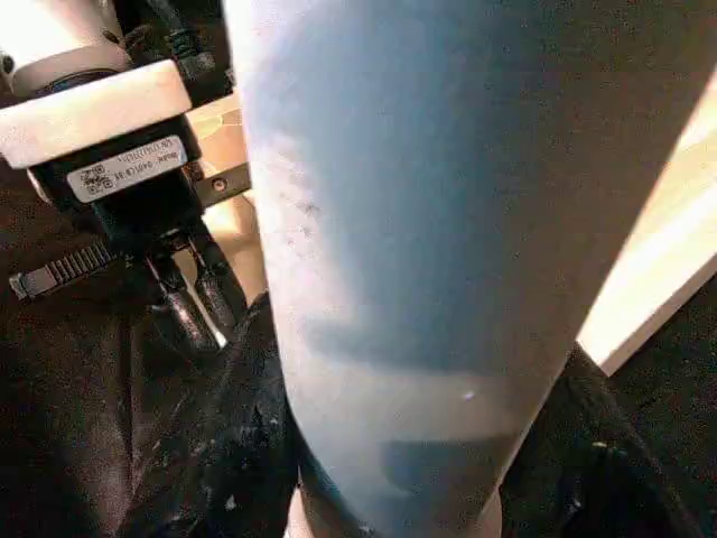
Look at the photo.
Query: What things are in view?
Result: A large pale tapered object, a black and white mechanical device, cables, dark fabric, and a light-coloured board.
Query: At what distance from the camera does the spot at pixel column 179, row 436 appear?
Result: That's 6.2cm.
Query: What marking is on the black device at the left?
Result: It has a white label with printed text and a square code.
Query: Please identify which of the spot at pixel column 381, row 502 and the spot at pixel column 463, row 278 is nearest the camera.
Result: The spot at pixel column 463, row 278 sits closer.
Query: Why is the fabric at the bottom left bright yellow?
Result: The fabric there isn't bright yellow; it is dark, nearly black.
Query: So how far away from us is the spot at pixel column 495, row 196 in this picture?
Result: Roughly 4.3cm from the viewpoint.
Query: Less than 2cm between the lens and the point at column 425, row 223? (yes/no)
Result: no
